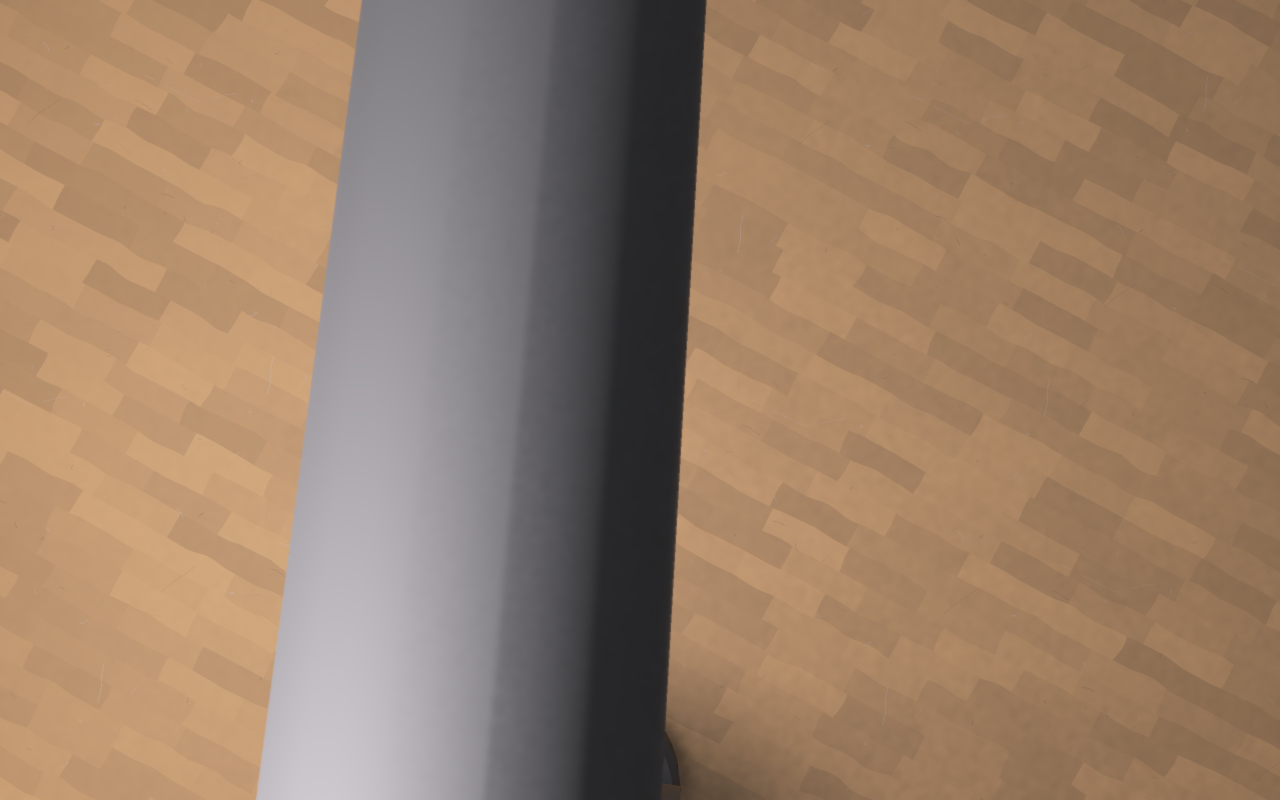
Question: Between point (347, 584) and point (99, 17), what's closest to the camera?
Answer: Point (347, 584).

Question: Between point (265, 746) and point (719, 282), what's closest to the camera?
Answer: Point (265, 746).

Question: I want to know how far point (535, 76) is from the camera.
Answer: 20.6cm.

